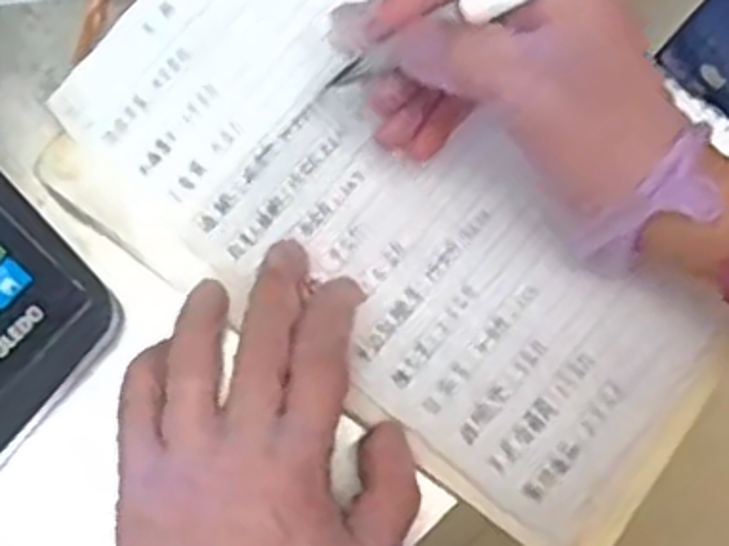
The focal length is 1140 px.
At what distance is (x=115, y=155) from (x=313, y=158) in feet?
0.257

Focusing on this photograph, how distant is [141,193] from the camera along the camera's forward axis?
424 millimetres

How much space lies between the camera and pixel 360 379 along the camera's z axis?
1.415ft

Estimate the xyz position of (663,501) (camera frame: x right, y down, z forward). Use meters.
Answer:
(0.304, 0.233, 1.204)

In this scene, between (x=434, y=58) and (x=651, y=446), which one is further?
(x=651, y=446)

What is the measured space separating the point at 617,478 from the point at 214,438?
0.492 feet

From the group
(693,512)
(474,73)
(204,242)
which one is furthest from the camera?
(693,512)

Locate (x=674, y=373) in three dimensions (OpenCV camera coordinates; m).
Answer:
(0.116, 0.038, 0.442)

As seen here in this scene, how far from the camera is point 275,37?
0.445 m

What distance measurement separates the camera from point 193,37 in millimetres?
437

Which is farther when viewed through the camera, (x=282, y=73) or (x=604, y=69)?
(x=282, y=73)

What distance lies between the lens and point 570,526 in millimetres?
428

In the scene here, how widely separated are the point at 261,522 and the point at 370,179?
0.471 feet

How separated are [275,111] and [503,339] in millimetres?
124

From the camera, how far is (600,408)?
0.437 metres

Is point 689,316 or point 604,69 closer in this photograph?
point 604,69

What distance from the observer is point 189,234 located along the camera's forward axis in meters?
0.430

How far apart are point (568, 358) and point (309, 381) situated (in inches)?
4.08

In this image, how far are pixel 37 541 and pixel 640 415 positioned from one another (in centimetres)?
51.9

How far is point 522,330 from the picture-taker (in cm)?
44.1

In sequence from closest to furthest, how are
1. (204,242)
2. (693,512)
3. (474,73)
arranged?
(474,73) → (204,242) → (693,512)

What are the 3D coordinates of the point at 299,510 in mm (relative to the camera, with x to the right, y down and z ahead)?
(-22, 81, 390)

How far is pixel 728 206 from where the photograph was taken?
14.81 inches
